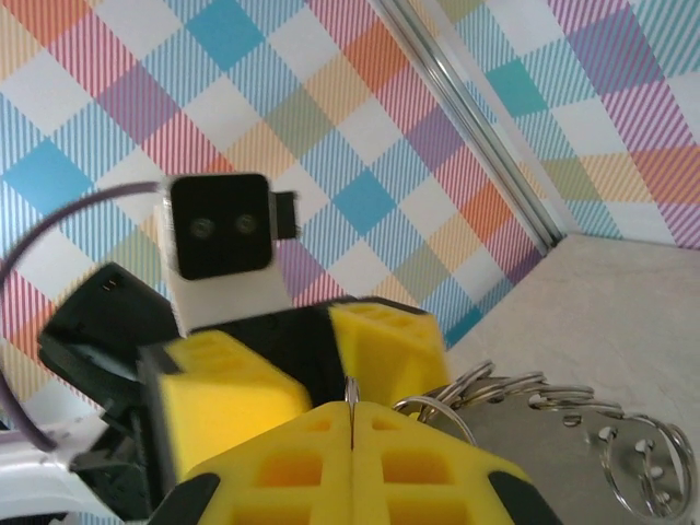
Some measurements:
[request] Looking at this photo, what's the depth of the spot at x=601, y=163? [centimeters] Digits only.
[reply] 61.8
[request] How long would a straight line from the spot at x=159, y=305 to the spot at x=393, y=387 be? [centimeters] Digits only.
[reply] 15.4
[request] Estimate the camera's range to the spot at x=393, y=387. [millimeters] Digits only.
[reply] 143
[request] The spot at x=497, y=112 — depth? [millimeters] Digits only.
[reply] 724
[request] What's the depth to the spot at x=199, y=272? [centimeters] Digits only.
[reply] 17.4
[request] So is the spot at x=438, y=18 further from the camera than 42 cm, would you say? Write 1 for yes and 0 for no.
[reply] 1
